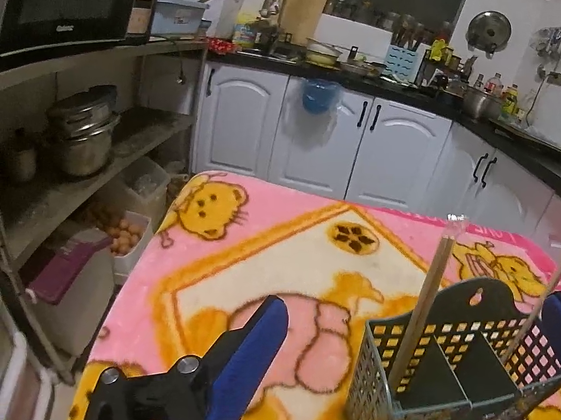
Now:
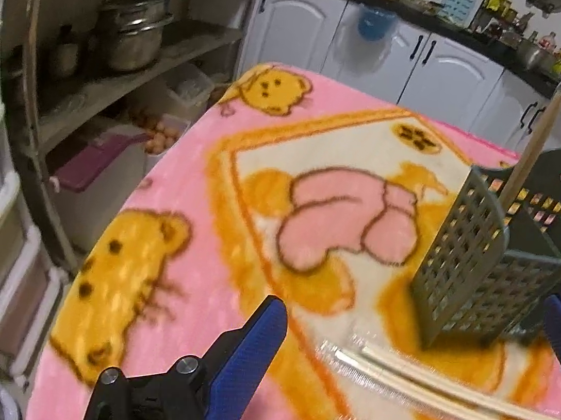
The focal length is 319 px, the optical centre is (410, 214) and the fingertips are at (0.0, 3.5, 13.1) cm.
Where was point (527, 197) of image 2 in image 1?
[436, 329]
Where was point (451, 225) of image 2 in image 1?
[359, 371]
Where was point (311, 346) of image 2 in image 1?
out of view
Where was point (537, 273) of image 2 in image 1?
[440, 413]
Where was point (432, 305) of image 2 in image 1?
out of view
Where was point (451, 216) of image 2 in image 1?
[358, 362]
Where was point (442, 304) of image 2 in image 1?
out of view
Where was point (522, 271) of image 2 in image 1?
[423, 417]
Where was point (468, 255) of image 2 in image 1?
[371, 407]
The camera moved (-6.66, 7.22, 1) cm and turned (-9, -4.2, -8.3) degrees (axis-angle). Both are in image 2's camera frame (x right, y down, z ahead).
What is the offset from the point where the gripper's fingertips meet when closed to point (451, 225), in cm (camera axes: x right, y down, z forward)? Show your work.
Match in image 1: (359, 371)
Lens distortion: too large to triangulate
Estimated depth ≈ 23.2 cm
Right of the camera = (x - centre x) * depth / focal length = (451 - 410) * 23.2 / 319 = 3.0 cm
Down from the camera = (y - centre y) * depth / focal length = (225 - 214) * 23.2 / 319 = 0.8 cm
Offset = (right, down, depth) - fingertips = (3.0, 0.8, 23.2) - (0.0, 3.5, 13.1) = (3.0, -2.7, 10.1) cm
If I closed now, would that point be between the fingertips? no
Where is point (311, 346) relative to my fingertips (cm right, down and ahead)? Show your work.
Match in image 1: out of view, so can't triangulate
Estimated depth ≈ 19.3 cm
Right of the camera ≈ -6.6 cm
Down from the camera ≈ 8.8 cm
Offset = (right, down, depth) - fingertips = (-6.6, 8.8, 19.3) - (0.0, 3.5, 13.1) = (-6.6, 5.3, 6.2) cm
If I closed now, would that point be between the fingertips? no
